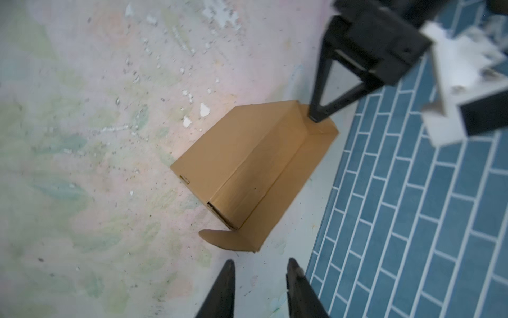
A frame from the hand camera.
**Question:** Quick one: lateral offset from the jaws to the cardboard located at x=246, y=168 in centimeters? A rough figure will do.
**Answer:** 1 cm left.

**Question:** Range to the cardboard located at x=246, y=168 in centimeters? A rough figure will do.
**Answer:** 18 cm.

